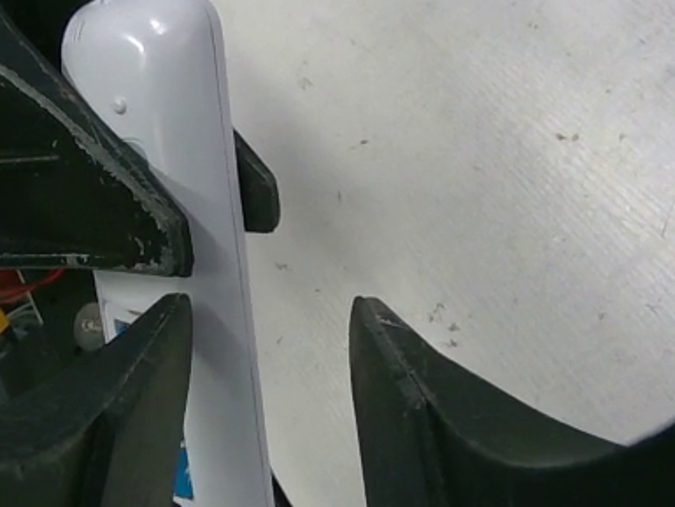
Could you tell me how far apart the remote seen at (220, 271) and the surface at (0, 397) really are, in m? -> 0.360 metres
Could you tell me how far apart the surface at (9, 221) and the surface at (174, 51) really are, in m? -> 0.062 metres
Could you tell me how far apart the surface at (470, 395) and the surface at (139, 441) really are, in m? -> 0.044 metres
Could you tell me how far apart the surface at (549, 216) and the surface at (558, 60) really are, in m? -> 0.076 metres
